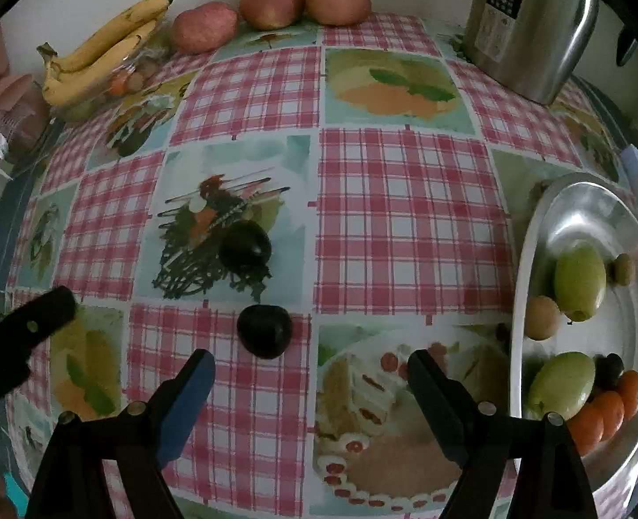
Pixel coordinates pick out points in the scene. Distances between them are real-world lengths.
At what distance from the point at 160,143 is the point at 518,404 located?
29.6 centimetres

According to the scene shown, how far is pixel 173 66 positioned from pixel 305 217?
29.0 cm

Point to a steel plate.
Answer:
[593,206]

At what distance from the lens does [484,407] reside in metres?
0.065

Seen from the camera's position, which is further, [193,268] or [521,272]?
[193,268]

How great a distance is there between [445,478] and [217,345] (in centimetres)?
15.3

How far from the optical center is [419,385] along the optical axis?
9.1 centimetres

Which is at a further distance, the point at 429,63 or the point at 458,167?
the point at 429,63

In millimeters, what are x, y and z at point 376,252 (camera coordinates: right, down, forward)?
(31, -4, 144)

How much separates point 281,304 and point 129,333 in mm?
108

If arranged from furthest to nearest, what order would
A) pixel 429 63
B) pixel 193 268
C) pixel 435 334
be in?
pixel 429 63
pixel 193 268
pixel 435 334

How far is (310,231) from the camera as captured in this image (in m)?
0.151

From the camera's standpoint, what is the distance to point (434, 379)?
0.082m

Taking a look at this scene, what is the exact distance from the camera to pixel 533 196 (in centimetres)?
14.6

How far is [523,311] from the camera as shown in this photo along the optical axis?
0.318 ft

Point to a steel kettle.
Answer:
(526, 33)

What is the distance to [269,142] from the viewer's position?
0.172m

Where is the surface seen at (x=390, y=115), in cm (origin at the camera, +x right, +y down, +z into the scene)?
(5.2, -10.4, 17.1)

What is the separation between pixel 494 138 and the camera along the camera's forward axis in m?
0.161
